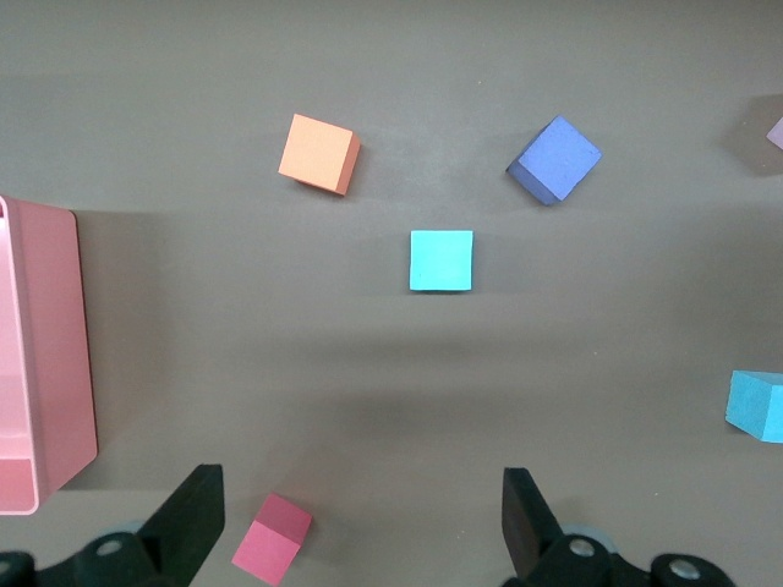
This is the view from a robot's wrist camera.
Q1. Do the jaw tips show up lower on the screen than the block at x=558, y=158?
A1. yes

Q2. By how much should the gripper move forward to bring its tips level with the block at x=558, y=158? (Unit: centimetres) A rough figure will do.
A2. 30

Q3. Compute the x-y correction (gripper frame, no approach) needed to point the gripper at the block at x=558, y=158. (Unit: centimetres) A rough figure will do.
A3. 17 right, 17 up

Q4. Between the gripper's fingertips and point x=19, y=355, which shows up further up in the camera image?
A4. point x=19, y=355

